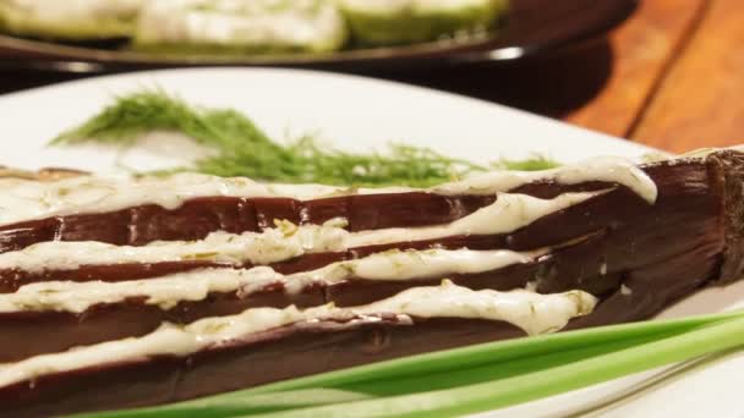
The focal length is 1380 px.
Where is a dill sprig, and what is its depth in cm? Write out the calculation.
Location: (268, 153)
Opposite edges: (55, 138), (554, 164)
Size in the image = √((554 - 55)² + (164 - 138)²) = 500 px
True size ≈ 12.0 cm
Depth = focal length × true size / size in the image = 1380 × 12.0 / 500 = 33.1 cm
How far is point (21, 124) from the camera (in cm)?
33.7
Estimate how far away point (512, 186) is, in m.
0.265
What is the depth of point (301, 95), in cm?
35.5
